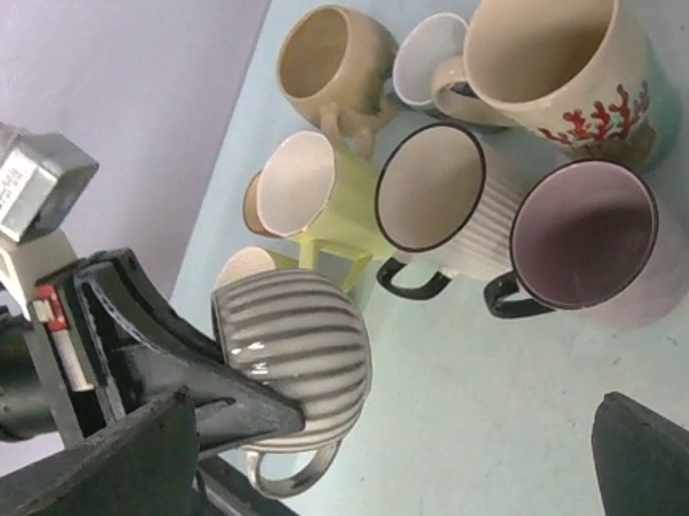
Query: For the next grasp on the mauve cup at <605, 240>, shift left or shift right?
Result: Right.
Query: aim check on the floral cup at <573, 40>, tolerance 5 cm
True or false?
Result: False.
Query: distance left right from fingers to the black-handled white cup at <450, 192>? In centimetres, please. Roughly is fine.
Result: 3 cm right.
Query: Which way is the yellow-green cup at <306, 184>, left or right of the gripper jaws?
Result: Left.
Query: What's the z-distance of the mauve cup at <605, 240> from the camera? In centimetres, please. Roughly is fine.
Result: ~46 cm.
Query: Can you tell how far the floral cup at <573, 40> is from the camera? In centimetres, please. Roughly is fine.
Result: ~40 cm.
